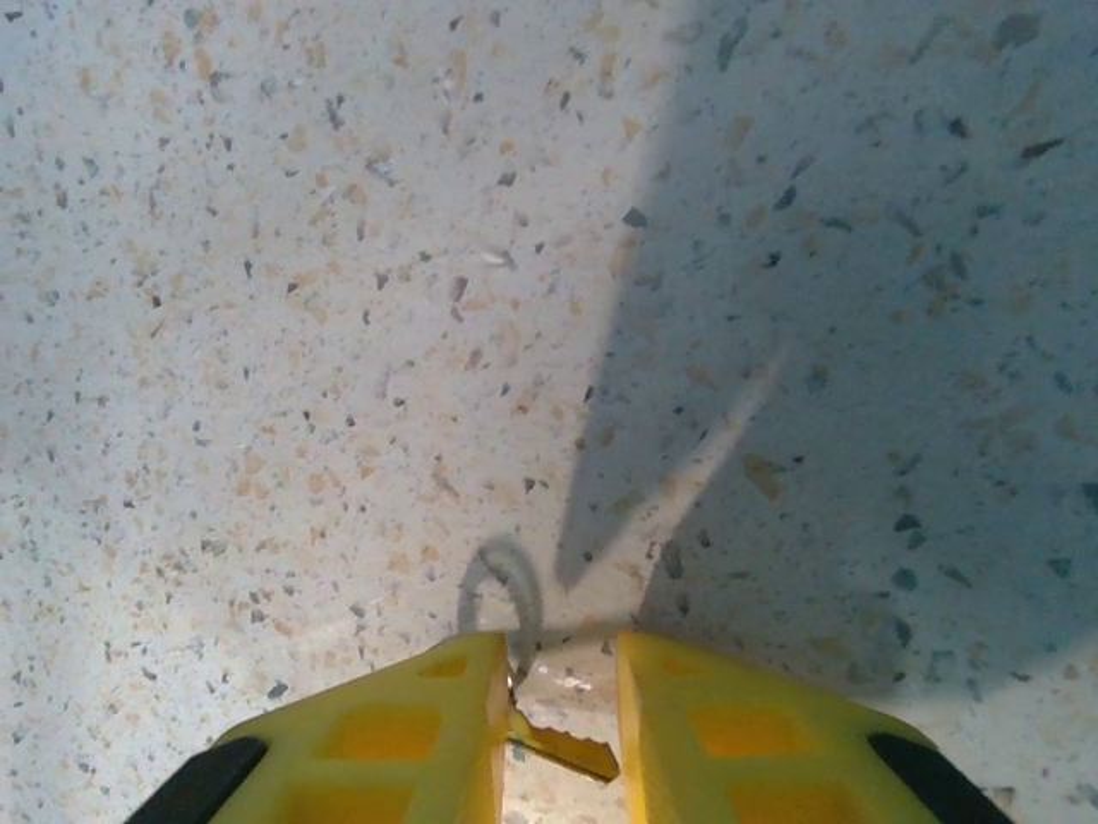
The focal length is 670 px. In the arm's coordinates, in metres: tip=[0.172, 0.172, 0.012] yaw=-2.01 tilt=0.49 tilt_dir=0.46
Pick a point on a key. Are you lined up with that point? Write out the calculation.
Key: pixel (567, 744)
Going straight down, the gripper lands at: (572, 654)
Error right in the picture ≈ -0.002 m
Error up in the picture ≈ -0.015 m
Picture right, in the arm's axes = (cos(yaw), sin(yaw)) = (cos(-2.01), sin(-2.01)) = (-0.425, -0.905)
Picture up, in the arm's axes = (-sin(yaw), cos(yaw)) = (0.905, -0.425)
Move = error right × picture right + error up × picture up = -0.002 × (-0.425, -0.905) + (-0.015) × (0.905, -0.425) = (-0.013, 0.008) m
New position = tip + move = (0.172, 0.172) + (-0.013, 0.008) = (0.159, 0.180) m
Length of the move = √((-0.013)² + 0.008²) = 0.015 m
Lined up (within 0.02 m)? 0.015 < 0.02, so yes
